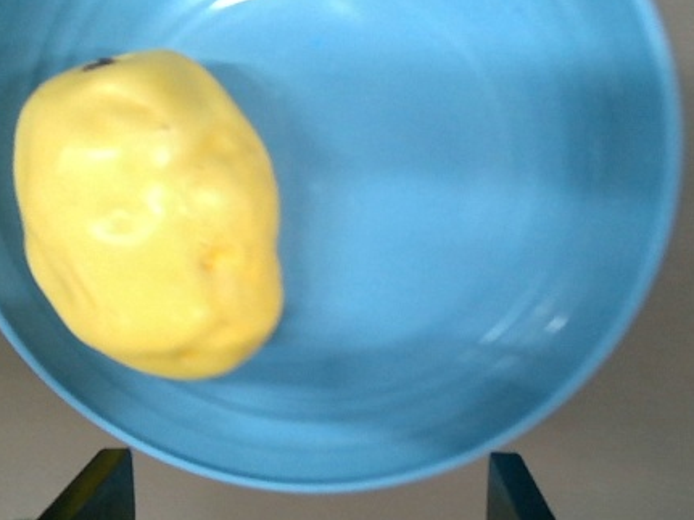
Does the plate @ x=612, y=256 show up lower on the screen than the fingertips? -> no
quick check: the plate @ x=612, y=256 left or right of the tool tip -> right
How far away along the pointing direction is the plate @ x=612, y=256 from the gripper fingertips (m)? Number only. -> 0.032
